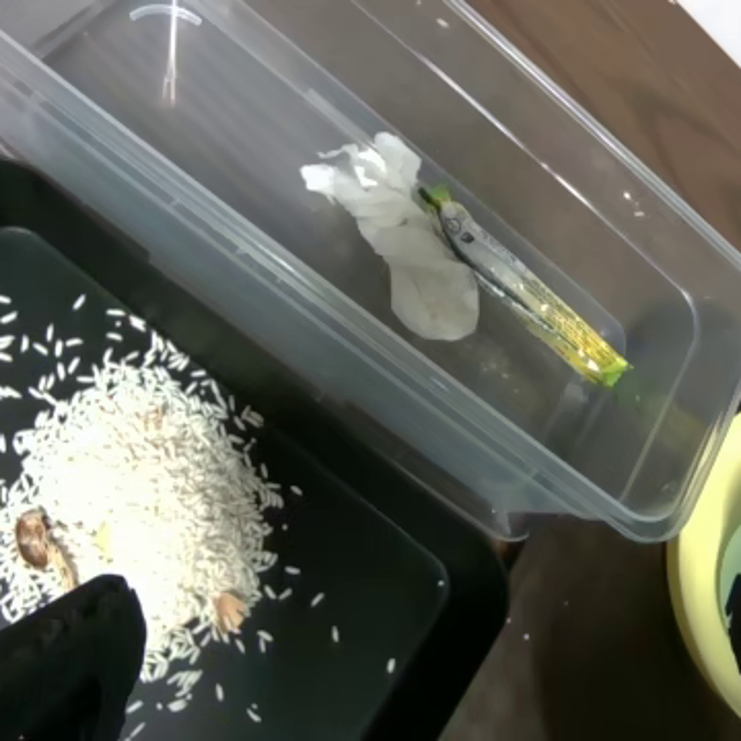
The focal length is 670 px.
the white tissue at [433, 280] forward distance from tips along the tool axis (inches): 9
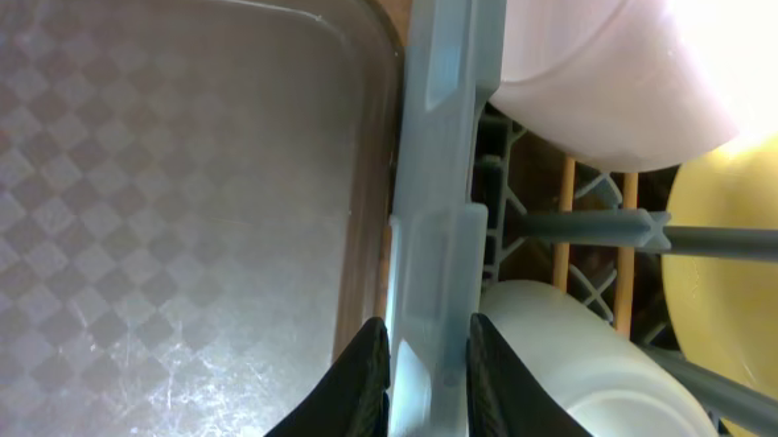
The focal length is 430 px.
the yellow plate at [756, 312] forward distance from tips along the tool axis (inches): 3
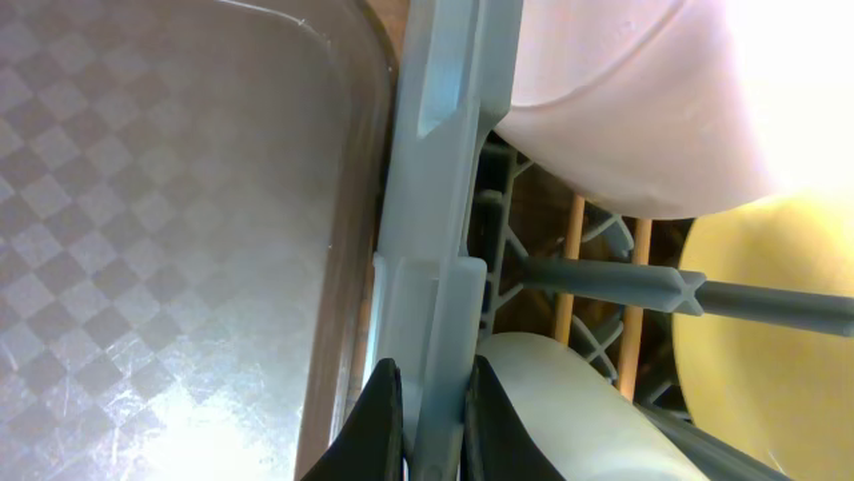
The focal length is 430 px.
the yellow plate at [766, 374] forward distance from tips along the tool axis (inches): 2
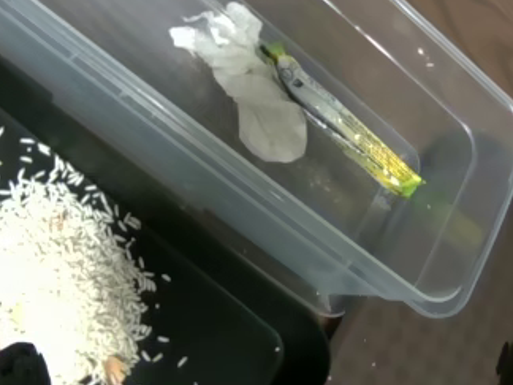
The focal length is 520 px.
the white tissue at [222, 41] forward distance from tips along the tool axis (inches): 9
